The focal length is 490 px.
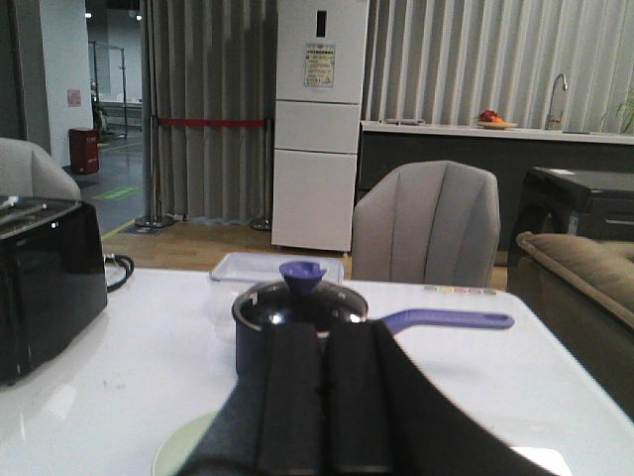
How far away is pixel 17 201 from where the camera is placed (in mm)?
714

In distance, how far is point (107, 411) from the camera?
0.541m

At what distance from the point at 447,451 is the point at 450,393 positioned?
581 millimetres

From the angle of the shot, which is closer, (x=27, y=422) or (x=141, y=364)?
(x=27, y=422)

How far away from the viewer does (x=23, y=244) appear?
559mm

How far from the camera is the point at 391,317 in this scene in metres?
0.605

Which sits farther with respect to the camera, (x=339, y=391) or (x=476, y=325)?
(x=476, y=325)

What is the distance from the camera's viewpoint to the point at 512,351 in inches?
28.32

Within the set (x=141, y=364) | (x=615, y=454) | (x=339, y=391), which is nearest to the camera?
(x=339, y=391)

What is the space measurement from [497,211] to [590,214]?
545 mm

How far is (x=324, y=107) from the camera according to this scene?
3311 mm

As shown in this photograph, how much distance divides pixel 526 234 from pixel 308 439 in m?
1.870

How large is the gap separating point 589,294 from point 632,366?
0.795ft

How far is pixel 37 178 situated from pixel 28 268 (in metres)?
1.276

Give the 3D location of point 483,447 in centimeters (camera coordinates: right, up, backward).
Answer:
(2.6, -3.4, -7.5)

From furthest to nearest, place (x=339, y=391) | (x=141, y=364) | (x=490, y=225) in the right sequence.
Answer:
(x=490, y=225), (x=141, y=364), (x=339, y=391)

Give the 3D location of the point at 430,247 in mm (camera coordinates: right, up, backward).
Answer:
(393, -70, -1646)

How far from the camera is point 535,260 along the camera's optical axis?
1.661 metres

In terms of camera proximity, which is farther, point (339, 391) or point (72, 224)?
point (72, 224)

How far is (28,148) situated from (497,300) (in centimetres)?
156.8

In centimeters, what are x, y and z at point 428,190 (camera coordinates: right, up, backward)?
(38.7, 12.0, -164.7)

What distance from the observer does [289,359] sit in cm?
10.0

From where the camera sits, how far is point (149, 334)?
2.350ft
